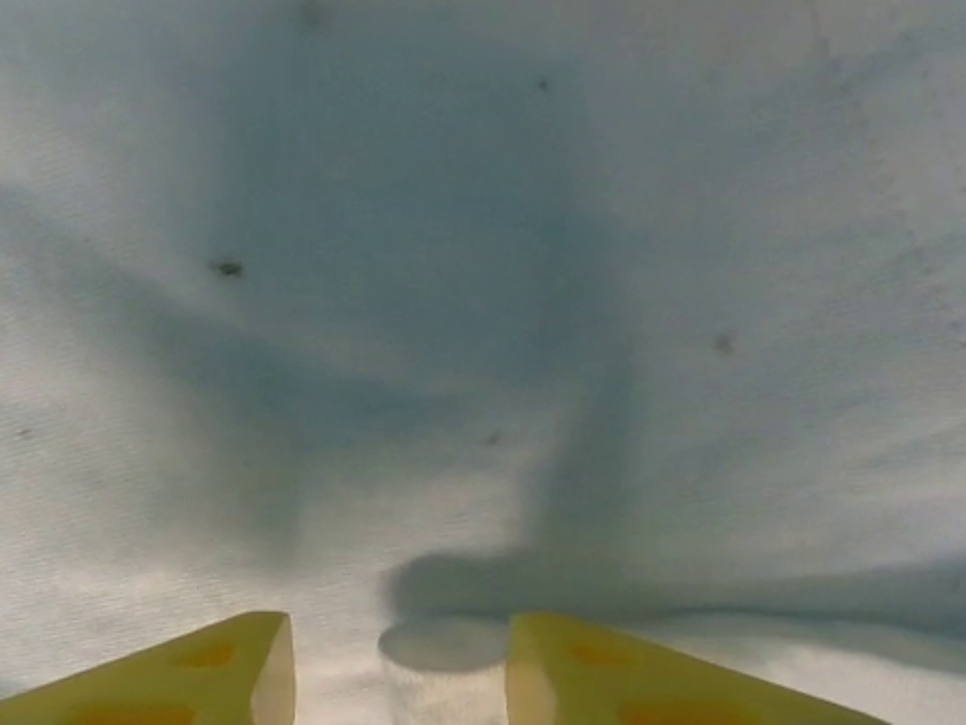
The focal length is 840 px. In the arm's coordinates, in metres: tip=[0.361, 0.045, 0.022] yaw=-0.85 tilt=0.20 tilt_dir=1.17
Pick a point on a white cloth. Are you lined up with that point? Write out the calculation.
White cloth: at (357, 227)
Spot straight below the gripper: (408, 588)
Offset right in the image ≈ -0.005 m
Offset up in the image ≈ 0.046 m
Image right, in the arm's axes = (cos(yaw), sin(yaw)) = (cos(-0.85), sin(-0.85)) = (0.660, -0.751)
Image up, in the arm's axes = (-sin(yaw), cos(yaw)) = (0.751, 0.660)
Move = offset right × image right + offset up × image up = -0.005 × (0.660, -0.751) + 0.046 × (0.751, 0.660) = (0.031, 0.034) m
Target = tip + move = (0.361, 0.045) + (0.031, 0.034) = (0.392, 0.079) m
Length of the move = √(0.031² + 0.034²) = 0.046 m
Lined up (within 0.02 m)? 0.046 ≥ 0.02, so no
